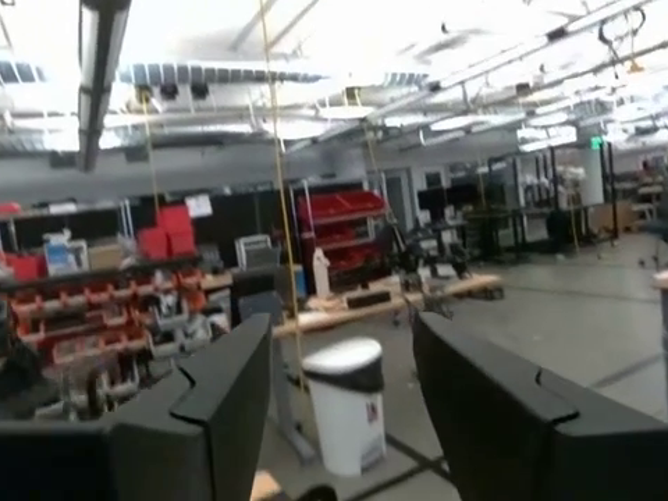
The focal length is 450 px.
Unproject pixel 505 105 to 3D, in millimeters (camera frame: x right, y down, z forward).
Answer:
(2172, -1854, 5911)

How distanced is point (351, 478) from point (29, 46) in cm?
389.6

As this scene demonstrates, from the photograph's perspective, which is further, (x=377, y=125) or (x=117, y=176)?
(x=377, y=125)

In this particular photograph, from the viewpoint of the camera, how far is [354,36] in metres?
4.34

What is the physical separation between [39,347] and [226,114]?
137.62 inches

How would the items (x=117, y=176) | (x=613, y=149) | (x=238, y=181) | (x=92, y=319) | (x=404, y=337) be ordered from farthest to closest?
(x=613, y=149), (x=238, y=181), (x=117, y=176), (x=404, y=337), (x=92, y=319)

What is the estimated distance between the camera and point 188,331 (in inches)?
87.24

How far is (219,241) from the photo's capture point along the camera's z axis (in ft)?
16.72

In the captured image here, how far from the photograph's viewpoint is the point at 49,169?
4.57 meters

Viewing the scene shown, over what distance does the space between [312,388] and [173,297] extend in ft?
2.81

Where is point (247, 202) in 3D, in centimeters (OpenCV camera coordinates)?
(-103.8, -56.6, 525.8)

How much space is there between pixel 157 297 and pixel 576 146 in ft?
19.93

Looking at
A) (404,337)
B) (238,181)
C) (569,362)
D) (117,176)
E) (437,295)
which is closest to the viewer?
(437,295)

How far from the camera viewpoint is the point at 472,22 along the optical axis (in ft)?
14.46

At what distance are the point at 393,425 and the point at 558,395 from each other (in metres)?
2.93

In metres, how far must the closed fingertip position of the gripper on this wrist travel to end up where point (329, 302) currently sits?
2.70

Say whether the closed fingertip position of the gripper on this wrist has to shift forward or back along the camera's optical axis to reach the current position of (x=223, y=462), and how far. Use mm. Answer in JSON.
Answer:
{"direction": "back", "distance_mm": 45}

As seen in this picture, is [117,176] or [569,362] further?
[117,176]

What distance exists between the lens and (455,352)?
0.09 metres

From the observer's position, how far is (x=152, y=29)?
3458 millimetres

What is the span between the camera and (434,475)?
7.391 ft

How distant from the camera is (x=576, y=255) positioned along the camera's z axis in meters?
6.92

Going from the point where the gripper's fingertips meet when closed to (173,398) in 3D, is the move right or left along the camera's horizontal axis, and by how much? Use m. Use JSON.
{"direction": "left", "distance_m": 0.024}

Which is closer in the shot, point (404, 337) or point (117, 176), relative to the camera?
point (404, 337)

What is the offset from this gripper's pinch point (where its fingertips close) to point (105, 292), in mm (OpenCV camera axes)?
(-1098, 184, 1952)

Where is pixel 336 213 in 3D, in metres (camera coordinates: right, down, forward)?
(0.010, -0.453, 5.571)

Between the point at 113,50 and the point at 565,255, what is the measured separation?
6.65 metres
